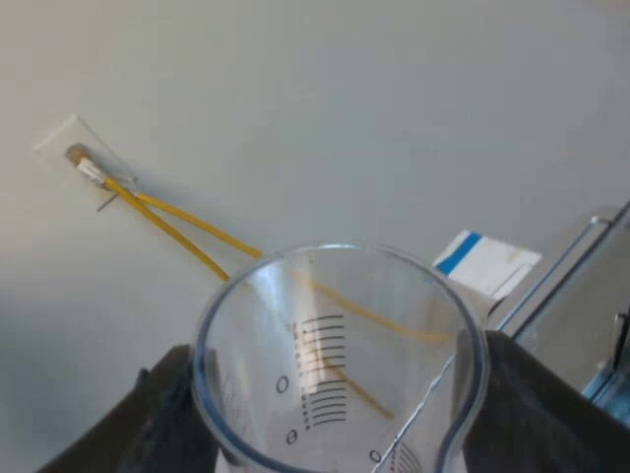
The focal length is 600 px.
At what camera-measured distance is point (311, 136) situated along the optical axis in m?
1.014

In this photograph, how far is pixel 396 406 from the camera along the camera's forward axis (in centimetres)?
15.0

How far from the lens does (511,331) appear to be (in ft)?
0.819

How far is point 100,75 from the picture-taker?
845 mm

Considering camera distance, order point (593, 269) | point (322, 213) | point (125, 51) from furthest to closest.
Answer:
point (322, 213) > point (125, 51) > point (593, 269)

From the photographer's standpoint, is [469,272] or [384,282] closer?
[384,282]

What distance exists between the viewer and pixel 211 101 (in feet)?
3.041

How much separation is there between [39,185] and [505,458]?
86.5 centimetres

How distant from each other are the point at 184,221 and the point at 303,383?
83.3 cm

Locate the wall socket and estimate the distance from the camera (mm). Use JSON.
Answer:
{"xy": [74, 148], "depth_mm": 842}

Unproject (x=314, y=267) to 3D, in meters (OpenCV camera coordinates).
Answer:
(-0.002, 0.004, 0.129)

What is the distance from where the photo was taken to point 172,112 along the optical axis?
90.6 cm

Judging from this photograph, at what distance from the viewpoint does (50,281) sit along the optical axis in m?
0.875

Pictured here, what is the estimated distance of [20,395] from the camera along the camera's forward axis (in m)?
0.902

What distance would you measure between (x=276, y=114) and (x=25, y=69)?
36.6 cm

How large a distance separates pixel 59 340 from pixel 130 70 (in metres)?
0.413

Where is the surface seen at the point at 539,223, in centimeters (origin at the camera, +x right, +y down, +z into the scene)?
(32.3, -4.2, 89.5)

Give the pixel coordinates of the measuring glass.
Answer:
[340, 356]

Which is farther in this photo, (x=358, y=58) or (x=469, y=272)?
(x=358, y=58)
